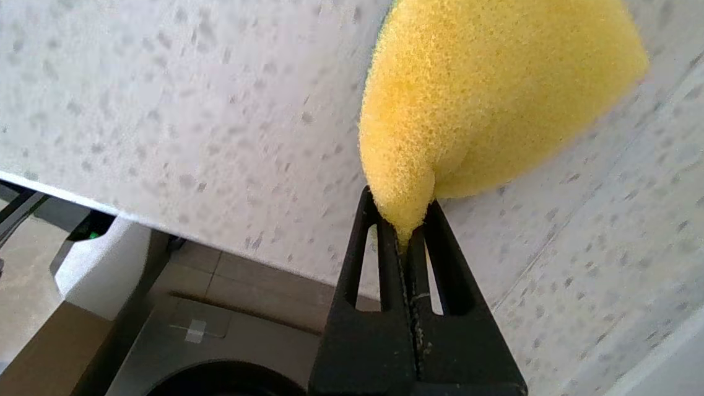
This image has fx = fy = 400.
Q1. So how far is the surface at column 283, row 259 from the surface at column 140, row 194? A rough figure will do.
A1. Roughly 7 cm.

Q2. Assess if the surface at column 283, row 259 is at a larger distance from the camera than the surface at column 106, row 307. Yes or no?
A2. No.

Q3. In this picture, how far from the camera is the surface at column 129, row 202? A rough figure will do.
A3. Roughly 17 cm.

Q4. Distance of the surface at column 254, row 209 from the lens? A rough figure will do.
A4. Roughly 18 cm.

